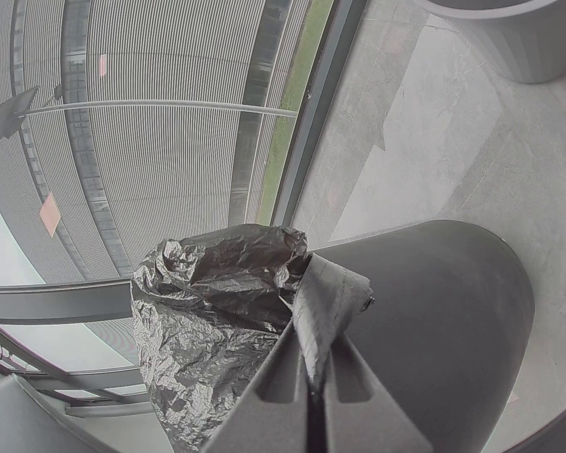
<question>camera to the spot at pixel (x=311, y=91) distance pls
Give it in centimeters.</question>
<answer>around 62 centimeters</answer>
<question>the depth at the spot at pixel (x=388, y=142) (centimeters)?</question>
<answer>around 46 centimeters</answer>
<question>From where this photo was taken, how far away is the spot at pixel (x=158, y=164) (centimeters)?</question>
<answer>around 63 centimeters</answer>
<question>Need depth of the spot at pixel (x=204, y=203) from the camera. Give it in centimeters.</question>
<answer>around 81 centimeters</answer>
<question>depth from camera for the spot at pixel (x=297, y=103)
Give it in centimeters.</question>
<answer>around 66 centimeters</answer>
